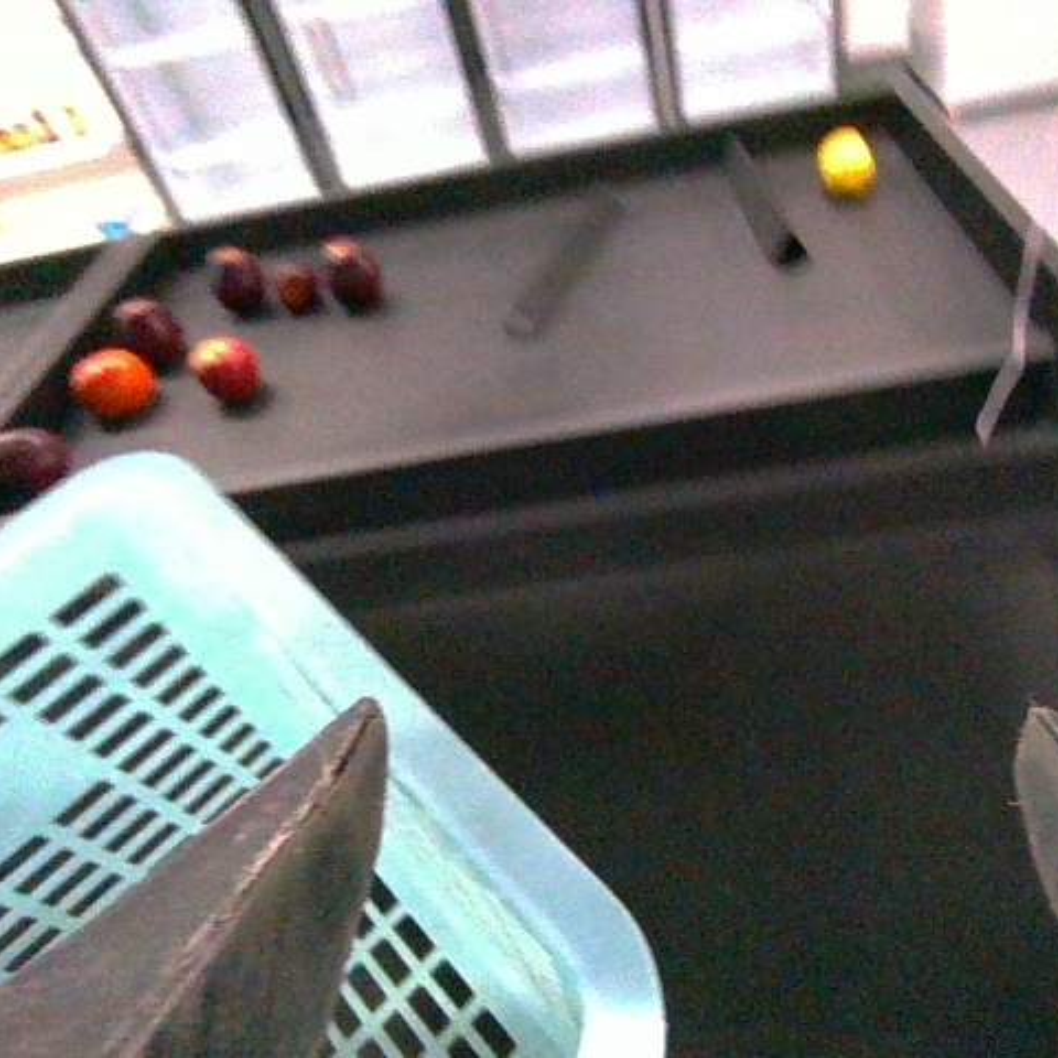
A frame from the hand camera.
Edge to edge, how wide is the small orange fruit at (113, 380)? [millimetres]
About 95 millimetres

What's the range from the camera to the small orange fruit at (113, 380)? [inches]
About 41.8 inches

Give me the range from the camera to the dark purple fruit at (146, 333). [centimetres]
About 114.0 centimetres

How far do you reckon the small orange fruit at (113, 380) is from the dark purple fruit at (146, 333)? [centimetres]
About 10.8 centimetres

